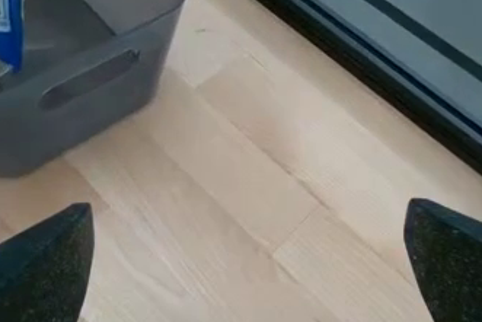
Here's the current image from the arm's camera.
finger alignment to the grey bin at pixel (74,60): Left by 70 mm, then up by 16 mm
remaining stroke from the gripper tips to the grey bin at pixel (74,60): 119 mm
